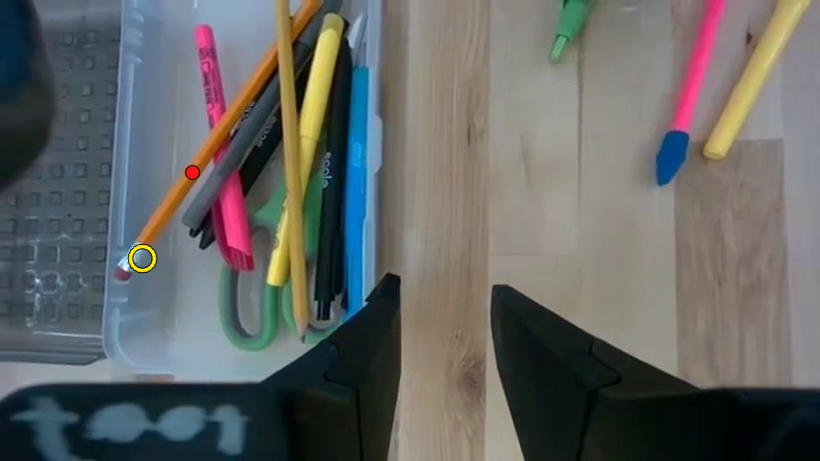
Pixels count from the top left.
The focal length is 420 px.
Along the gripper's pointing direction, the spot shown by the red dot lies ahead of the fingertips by 10.7cm.
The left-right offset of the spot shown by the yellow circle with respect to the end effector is 14.3cm to the left.
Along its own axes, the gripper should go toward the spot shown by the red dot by 12.0cm to the left and 1.5cm up.
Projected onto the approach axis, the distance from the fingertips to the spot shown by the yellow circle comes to 8.9cm.
